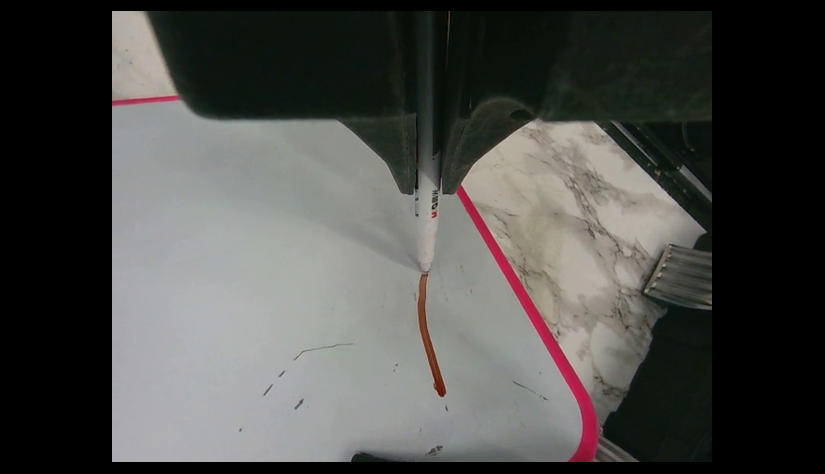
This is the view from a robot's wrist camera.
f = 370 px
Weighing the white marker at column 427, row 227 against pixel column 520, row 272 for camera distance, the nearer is the white marker at column 427, row 227.
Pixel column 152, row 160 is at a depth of 23 centimeters.
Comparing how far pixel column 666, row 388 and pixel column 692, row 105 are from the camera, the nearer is pixel column 692, row 105.
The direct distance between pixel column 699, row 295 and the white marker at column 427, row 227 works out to 36 centimeters.
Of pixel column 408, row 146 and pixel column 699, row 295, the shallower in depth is pixel column 408, row 146.
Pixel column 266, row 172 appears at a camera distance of 23 centimeters.
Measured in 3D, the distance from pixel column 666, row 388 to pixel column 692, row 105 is 43 centimeters.
